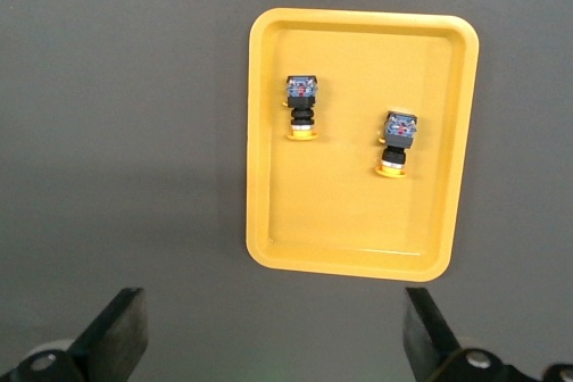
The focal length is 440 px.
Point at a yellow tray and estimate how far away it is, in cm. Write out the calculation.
Position in the image: (323, 214)
Edge pixels: (352, 274), (365, 13)
Span in pixels = √((365 − 352)² + (274 − 13)²) = 261 px
Real span ≈ 32.9 cm
Distance = focal length × real span / span in pixels = 440 × 32.9 / 261 = 55.5 cm
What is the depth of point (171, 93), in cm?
57.6
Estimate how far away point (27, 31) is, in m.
0.578
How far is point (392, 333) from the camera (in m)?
0.620
